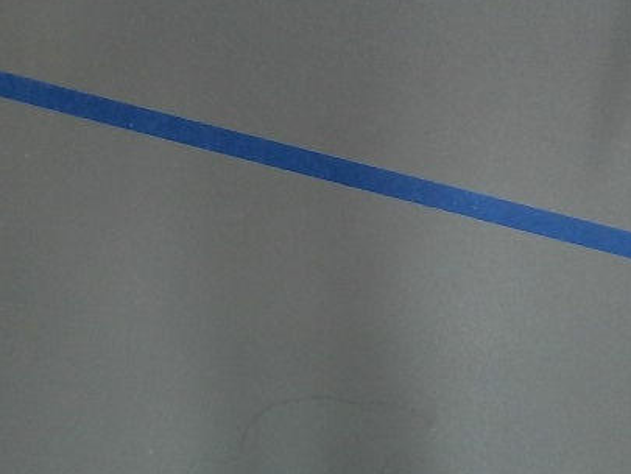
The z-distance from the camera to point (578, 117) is 25.8 cm.
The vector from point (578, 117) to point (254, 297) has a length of 14.5 cm.
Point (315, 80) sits 27.1 cm from the camera.
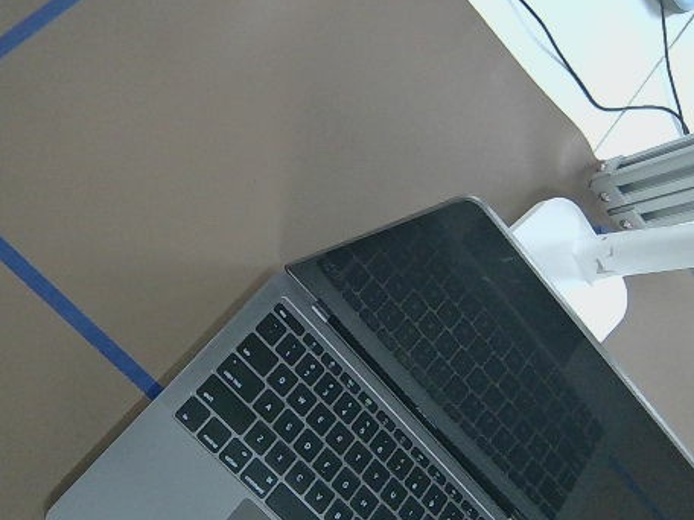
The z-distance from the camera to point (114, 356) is 42.6 cm.
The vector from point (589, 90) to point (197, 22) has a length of 48.0 cm.
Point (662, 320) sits 63.7 cm from the camera.
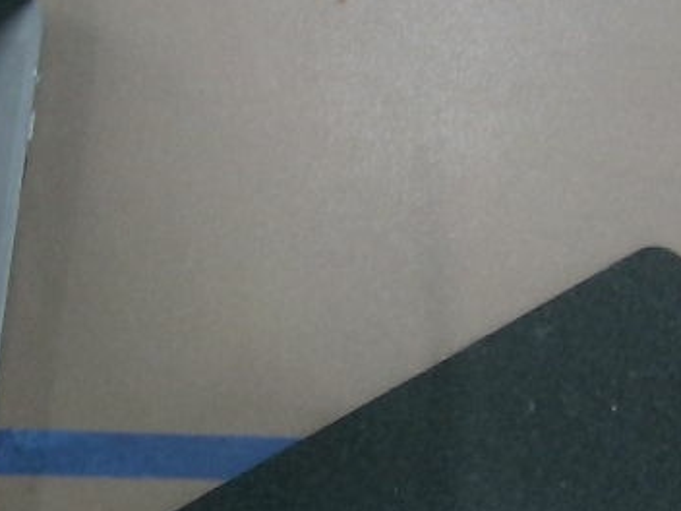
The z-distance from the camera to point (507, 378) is 20.9 cm.
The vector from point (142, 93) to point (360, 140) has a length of 5.4 cm.
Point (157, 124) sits 22.0 cm from the camera.
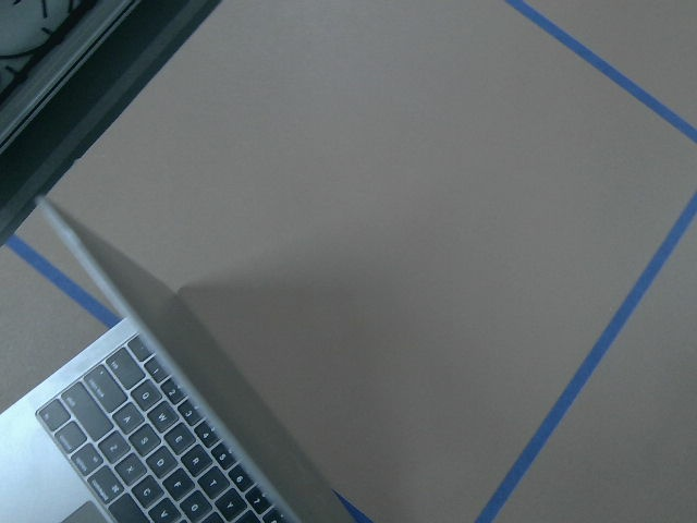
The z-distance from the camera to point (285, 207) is 39.8 cm.
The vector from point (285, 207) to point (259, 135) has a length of 6.3 cm.
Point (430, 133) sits 41.2 cm from the camera.
